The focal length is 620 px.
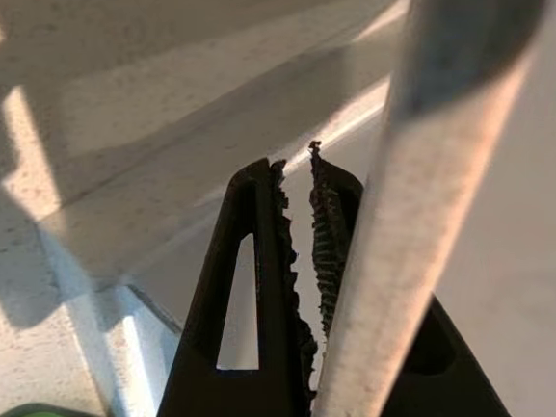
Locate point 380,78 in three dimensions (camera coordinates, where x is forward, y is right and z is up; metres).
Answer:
(0.367, 0.059, 0.076)

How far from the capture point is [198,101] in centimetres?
31.9

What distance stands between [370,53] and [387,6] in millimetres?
38

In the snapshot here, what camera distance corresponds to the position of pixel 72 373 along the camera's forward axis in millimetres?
370

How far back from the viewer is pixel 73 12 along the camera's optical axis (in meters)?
0.240

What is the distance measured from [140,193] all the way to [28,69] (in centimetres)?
8.3

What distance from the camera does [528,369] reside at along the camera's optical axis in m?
0.259

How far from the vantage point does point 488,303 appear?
281 millimetres

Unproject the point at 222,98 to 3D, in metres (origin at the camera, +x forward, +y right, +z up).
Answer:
(0.332, -0.031, 0.059)

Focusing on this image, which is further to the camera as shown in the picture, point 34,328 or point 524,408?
point 34,328

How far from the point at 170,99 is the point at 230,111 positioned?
0.047m

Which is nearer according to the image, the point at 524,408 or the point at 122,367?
the point at 524,408

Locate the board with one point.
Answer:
(429, 173)

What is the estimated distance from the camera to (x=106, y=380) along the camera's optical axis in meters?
0.354

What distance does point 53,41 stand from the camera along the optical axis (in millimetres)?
241

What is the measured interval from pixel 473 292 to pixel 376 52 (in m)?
0.169

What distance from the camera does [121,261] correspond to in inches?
10.83
